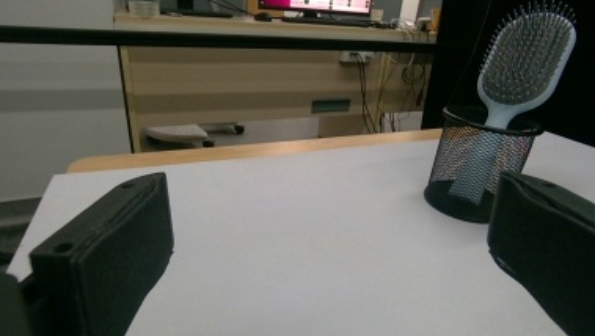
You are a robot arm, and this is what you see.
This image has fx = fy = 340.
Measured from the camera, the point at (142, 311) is 8 inches away.
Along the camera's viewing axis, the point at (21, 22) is 41 inches out.
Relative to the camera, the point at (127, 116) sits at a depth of 51 inches.
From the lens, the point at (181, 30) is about 48 inches away.
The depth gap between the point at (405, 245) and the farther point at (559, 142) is 12 inches.
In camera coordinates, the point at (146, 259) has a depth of 3 inches.
